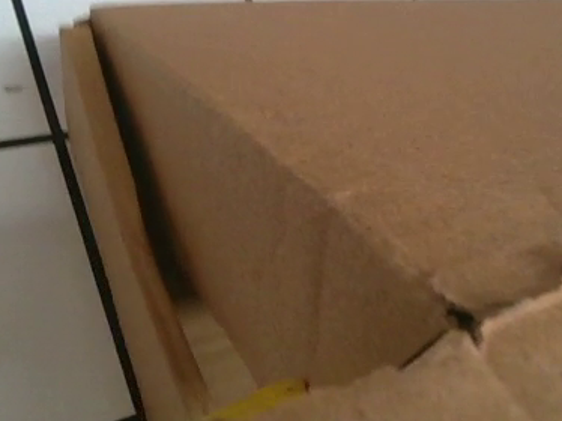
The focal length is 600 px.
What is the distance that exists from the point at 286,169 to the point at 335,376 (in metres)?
0.032

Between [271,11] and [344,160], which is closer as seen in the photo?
[344,160]

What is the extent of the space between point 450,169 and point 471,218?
15 mm

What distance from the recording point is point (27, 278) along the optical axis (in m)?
0.178

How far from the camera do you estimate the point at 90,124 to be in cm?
16.6

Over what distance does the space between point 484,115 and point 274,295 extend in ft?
0.174

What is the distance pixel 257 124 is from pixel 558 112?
61 mm

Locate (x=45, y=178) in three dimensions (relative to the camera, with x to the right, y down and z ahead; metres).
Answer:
(-0.077, -0.011, 0.197)

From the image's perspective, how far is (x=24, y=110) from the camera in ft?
0.683

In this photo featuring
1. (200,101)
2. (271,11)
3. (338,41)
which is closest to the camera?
(200,101)

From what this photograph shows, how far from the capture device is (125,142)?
0.551 feet

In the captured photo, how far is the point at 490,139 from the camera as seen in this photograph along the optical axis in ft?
0.335

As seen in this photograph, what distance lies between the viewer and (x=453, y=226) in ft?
0.249

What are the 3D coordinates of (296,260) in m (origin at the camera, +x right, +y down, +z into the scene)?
(0.002, 0.008, 0.092)

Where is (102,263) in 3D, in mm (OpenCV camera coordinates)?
(-56, 17, 188)

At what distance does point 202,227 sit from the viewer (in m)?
0.129

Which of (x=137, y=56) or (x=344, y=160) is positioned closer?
(x=344, y=160)

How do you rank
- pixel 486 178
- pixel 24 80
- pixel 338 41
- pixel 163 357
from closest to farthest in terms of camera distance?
pixel 486 178 → pixel 163 357 → pixel 338 41 → pixel 24 80

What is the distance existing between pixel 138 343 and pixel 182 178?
5.2 cm

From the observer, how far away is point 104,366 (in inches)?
6.76

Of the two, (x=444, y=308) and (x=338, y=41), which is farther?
(x=338, y=41)

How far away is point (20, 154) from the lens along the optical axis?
0.653ft

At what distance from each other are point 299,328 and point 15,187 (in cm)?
13.3
